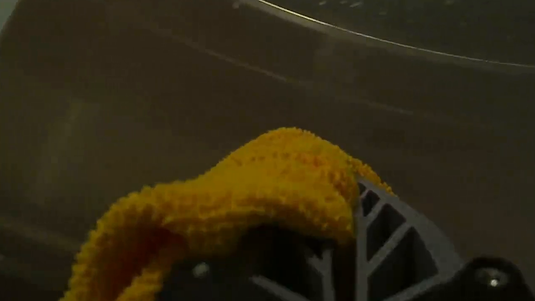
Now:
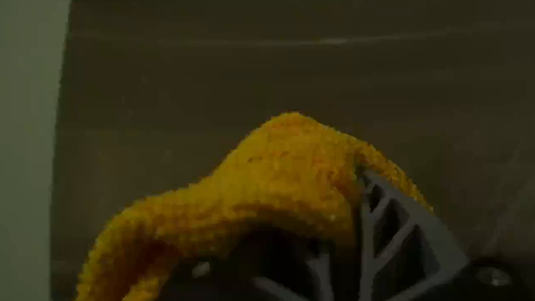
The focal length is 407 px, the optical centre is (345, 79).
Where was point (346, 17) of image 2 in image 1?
hidden
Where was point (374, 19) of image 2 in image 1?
hidden
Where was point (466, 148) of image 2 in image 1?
out of view
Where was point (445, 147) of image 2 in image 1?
out of view
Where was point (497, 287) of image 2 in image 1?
on the gripper
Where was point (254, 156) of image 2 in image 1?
on the gripper
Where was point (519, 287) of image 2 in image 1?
on the gripper
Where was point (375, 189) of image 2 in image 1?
on the gripper
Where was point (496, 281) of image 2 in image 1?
on the gripper
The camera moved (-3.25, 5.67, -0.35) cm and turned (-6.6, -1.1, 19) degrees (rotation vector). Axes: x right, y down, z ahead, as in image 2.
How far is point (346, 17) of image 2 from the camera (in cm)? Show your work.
Same point in image 1: hidden, so can't triangulate
Depth by eye ≈ 13.1 cm
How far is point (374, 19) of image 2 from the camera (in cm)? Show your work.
Same point in image 1: hidden, so can't triangulate
Depth by eye ≈ 12.9 cm
